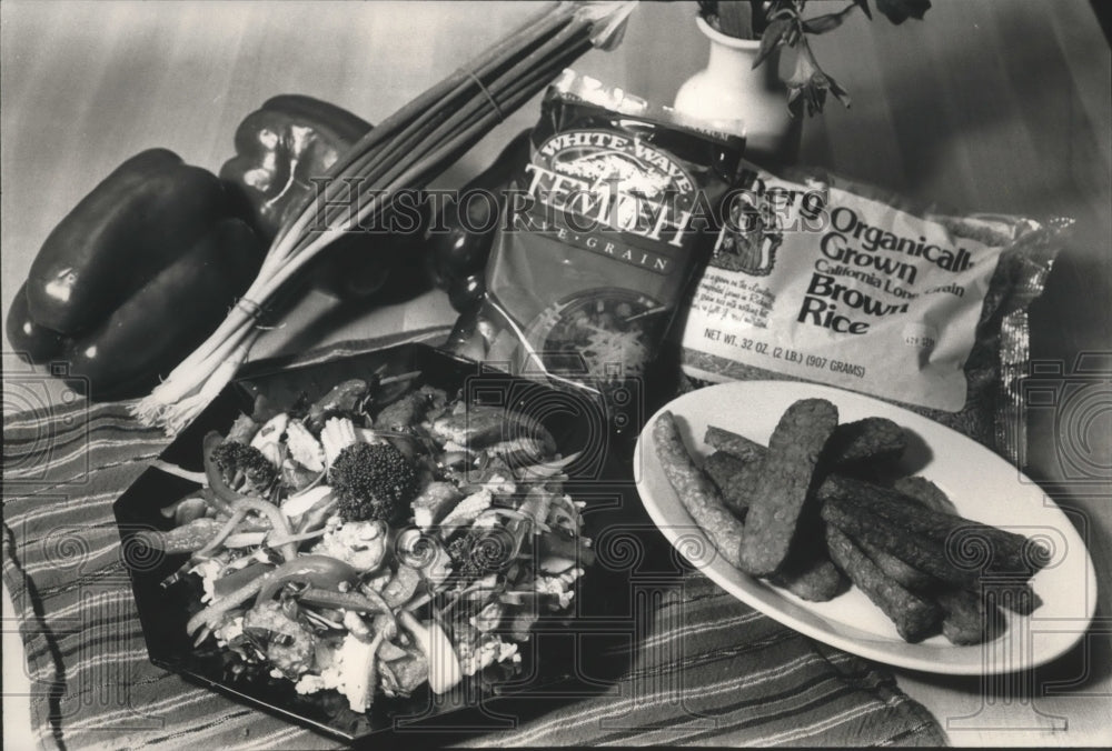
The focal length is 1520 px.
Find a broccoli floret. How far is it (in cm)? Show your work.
Location: (373, 482)
Edges: (329, 470), (415, 494)
Size in pixels = √((415 - 329)² + (494 - 470)²) = 89 px
True size ≈ 4.2 cm
Distance from the camera = focal length · true size / size in pixels = 1520 · 4.2 / 89 = 71.7 cm
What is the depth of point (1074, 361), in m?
0.869
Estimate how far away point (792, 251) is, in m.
0.833
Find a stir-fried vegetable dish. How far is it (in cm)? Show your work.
Location: (380, 540)
Edges: (160, 547), (581, 523)
Size in pixels = √((581 - 160)² + (547 - 523)²) = 422 px
True size ≈ 19.8 cm
Distance from the camera = focal length · true size / size in pixels = 1520 · 19.8 / 422 = 71.3 cm
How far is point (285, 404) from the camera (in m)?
0.781
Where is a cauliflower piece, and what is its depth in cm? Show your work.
Location: (355, 543)
Edges: (314, 546), (386, 544)
Size in pixels = √((386 - 314)² + (546 - 544)²) = 72 px
True size ≈ 3.3 cm
Distance from the camera = focal length · true size / size in pixels = 1520 · 3.3 / 72 = 69.7 cm
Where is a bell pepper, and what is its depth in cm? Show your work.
Location: (135, 276)
Edges: (46, 360), (221, 187)
Size in pixels = √((221 - 46)² + (360 - 187)²) = 246 px
True size ≈ 13.8 cm
Distance from the camera = focal length · true size / size in pixels = 1520 · 13.8 / 246 = 85.3 cm
